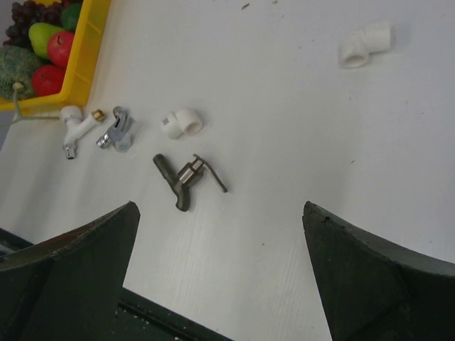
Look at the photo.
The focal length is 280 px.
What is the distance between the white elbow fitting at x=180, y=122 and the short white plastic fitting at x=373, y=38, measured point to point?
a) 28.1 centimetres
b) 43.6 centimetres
a)
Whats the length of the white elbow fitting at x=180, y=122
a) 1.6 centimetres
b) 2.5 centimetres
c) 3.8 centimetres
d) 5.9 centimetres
d)
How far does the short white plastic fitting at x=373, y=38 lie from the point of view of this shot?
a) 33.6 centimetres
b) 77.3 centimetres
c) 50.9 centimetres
a)
